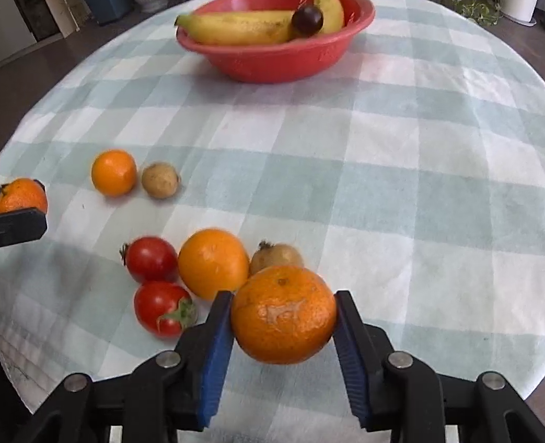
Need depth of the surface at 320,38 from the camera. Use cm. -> around 21.6 cm
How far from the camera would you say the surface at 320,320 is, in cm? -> around 9.9 cm
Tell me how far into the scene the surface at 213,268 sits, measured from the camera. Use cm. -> around 15.4 cm
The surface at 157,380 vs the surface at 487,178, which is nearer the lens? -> the surface at 157,380
